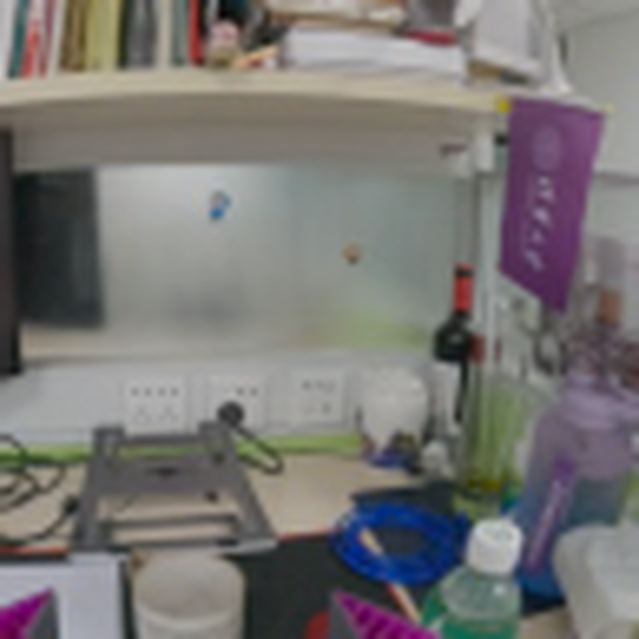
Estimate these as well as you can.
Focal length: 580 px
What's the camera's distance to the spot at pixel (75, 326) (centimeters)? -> 79.7 cm
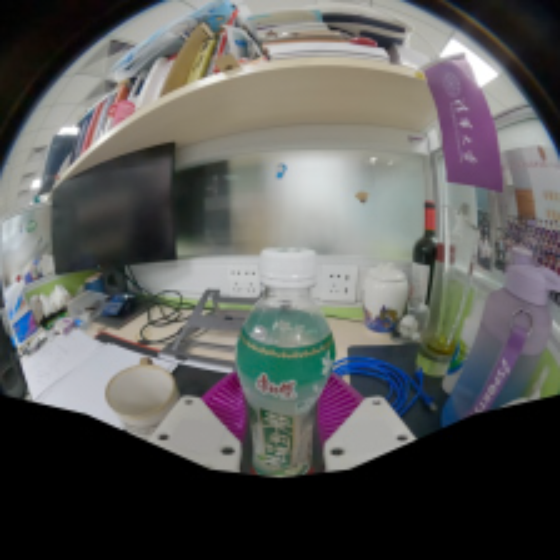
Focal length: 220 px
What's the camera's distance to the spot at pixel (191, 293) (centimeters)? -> 63.1 cm
